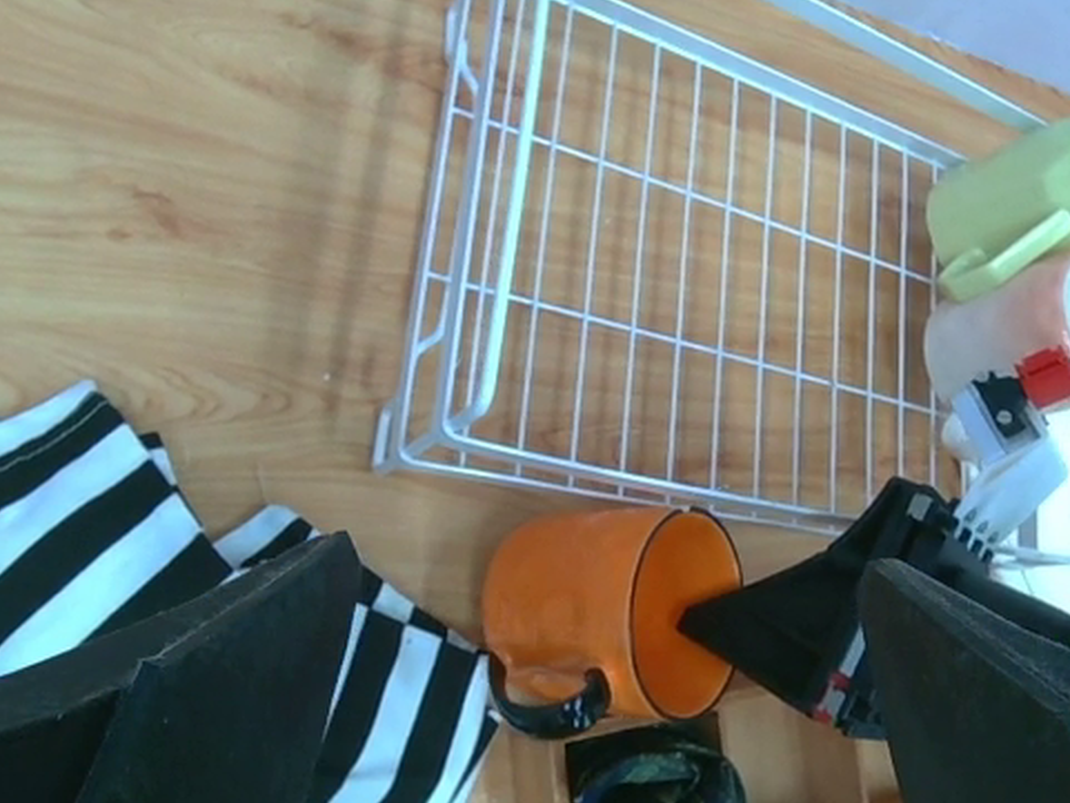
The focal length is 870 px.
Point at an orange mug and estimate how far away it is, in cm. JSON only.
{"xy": [588, 590], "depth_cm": 34.7}
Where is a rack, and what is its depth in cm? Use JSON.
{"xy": [677, 239], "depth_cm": 50.9}
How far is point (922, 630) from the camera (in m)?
0.12
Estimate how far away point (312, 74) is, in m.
0.42
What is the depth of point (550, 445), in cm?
44.8
